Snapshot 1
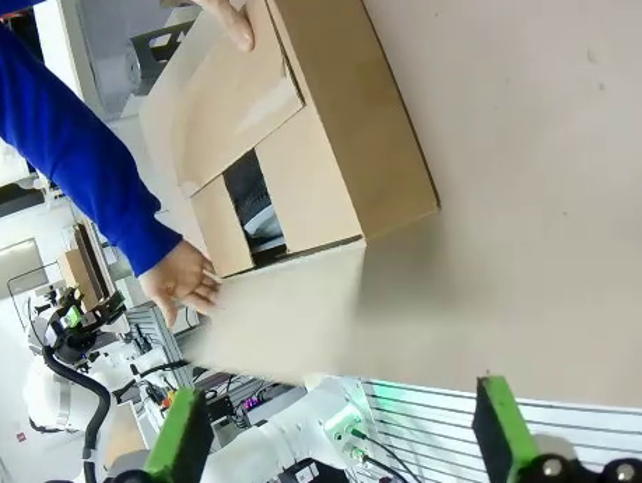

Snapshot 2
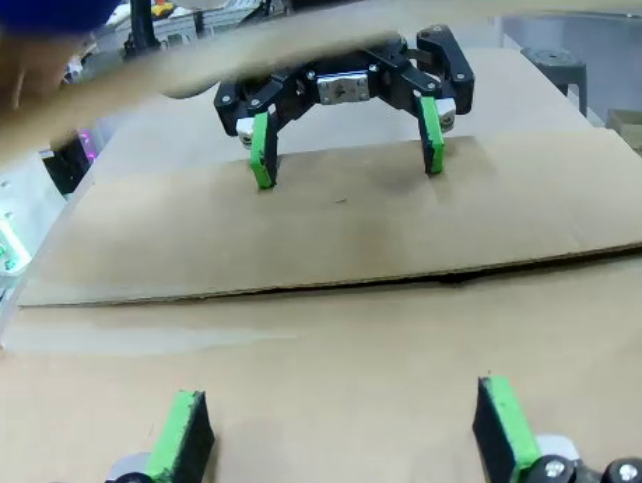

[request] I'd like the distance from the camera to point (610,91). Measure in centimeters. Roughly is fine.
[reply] Its depth is about 260 cm.
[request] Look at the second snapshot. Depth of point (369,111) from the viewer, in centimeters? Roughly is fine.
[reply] Roughly 58 cm.
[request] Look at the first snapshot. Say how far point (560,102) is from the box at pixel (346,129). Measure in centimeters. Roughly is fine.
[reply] It comes to 18 cm.
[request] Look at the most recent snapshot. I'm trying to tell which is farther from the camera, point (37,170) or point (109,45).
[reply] Point (109,45), I'd say.
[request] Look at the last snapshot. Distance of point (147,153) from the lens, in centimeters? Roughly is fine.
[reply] Maybe 58 cm.
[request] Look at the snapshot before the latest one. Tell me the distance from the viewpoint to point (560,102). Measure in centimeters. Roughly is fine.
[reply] It's 34 cm away.
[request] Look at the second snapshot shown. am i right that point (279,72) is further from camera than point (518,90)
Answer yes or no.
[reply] no
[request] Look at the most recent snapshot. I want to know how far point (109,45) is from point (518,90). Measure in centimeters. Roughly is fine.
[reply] 193 cm
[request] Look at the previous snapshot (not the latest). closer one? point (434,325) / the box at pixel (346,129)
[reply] Should be the box at pixel (346,129).
